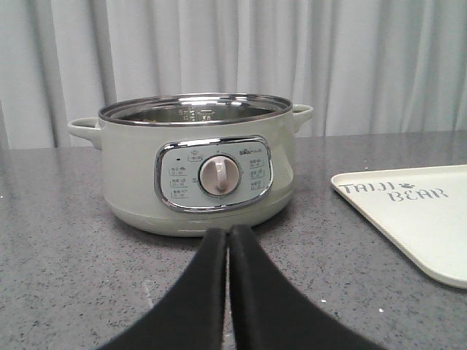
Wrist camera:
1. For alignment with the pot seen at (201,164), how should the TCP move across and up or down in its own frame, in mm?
left by 19 mm; down by 59 mm
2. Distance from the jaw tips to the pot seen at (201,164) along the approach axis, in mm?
217 mm
